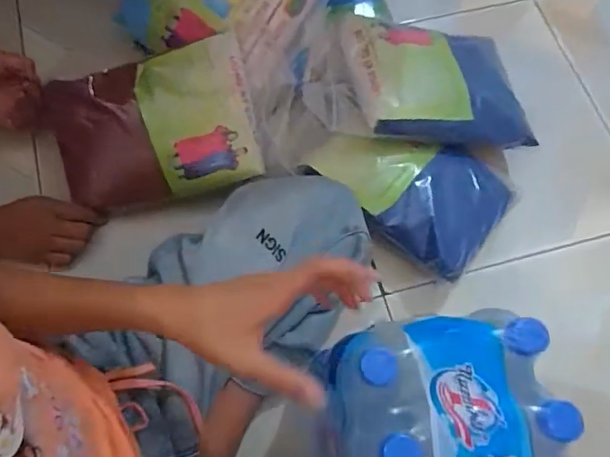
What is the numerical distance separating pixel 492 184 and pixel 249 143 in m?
0.316

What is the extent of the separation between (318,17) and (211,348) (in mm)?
454

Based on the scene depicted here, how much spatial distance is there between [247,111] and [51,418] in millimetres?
425

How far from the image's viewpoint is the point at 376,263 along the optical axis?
0.608 m

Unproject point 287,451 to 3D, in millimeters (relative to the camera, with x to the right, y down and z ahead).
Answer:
(-20, 246, 534)

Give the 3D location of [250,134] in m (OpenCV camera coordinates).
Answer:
(-0.067, -0.115, 0.588)

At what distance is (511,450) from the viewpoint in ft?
1.209

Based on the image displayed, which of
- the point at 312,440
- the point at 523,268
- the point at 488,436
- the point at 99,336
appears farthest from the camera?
the point at 523,268

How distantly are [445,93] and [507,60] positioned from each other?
21.2 centimetres

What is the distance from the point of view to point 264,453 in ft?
1.756

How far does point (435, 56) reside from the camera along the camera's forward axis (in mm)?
628

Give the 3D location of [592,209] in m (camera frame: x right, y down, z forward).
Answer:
(0.387, -0.026, 0.690)

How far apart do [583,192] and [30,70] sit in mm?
752

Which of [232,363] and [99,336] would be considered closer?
[232,363]

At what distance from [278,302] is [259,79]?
0.388m

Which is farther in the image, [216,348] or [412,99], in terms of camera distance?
[412,99]

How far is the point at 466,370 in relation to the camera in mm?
384

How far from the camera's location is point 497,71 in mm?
676

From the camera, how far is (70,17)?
690 mm

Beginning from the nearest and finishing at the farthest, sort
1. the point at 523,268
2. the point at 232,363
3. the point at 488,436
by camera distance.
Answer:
the point at 232,363, the point at 488,436, the point at 523,268

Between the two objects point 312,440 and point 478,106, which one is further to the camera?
point 478,106

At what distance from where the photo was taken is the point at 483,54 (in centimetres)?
68.3

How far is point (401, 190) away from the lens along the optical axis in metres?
0.596
